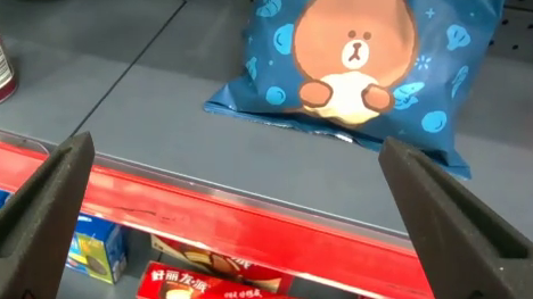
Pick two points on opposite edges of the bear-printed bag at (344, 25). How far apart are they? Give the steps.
Real size ~ 17.2 cm
Edges: (256, 3), (481, 61)
Apparent size = sqrt((481 - 256)**2 + (61 - 3)**2) = 232 px
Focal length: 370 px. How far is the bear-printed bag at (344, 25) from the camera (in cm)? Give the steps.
Depth = focal length * real size / apparent size = 370 * 17.2 / 232 = 27.4 cm
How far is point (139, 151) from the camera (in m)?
0.29
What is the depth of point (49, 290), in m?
0.09
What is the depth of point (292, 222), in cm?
26.0
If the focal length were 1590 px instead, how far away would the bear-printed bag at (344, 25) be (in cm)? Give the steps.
Depth = focal length * real size / apparent size = 1590 * 17.2 / 232 = 117.9 cm
